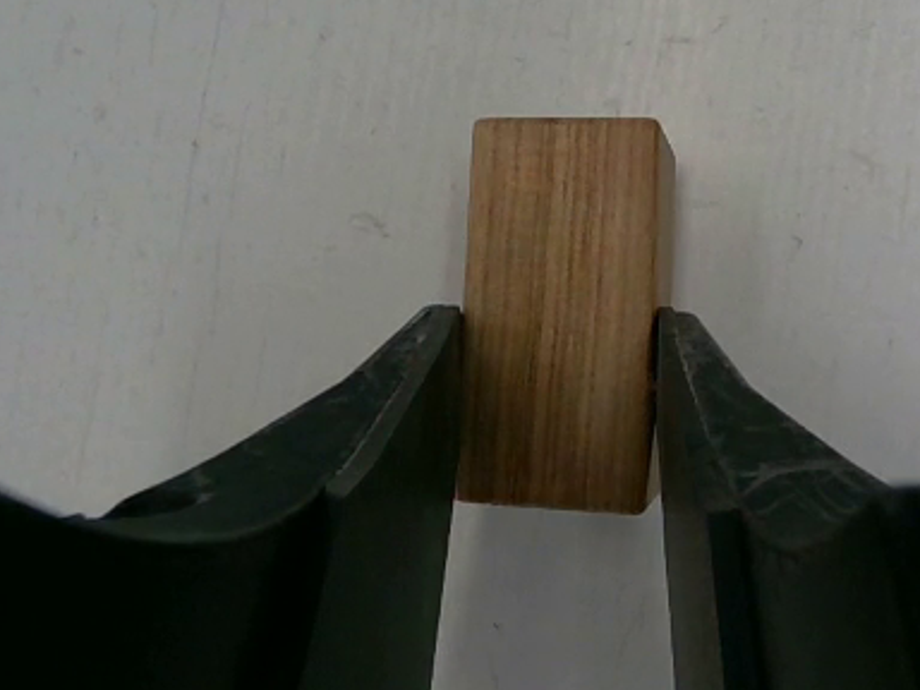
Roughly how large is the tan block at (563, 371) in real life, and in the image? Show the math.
True span ≈ 5.9 cm
Endpoints: (557, 508), (576, 118)
Span in pixels = √((576 - 557)² + (508 - 118)²) = 390 px
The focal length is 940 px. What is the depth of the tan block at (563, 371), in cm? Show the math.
Depth = focal length · true span / span in pixels = 940 · 5.9 / 390 = 14.2 cm
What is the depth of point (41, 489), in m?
0.198
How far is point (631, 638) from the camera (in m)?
0.181
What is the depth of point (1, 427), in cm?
20.0
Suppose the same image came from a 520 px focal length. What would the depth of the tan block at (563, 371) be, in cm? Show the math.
Depth = focal length · true span / span in pixels = 520 · 5.9 / 390 = 7.9 cm
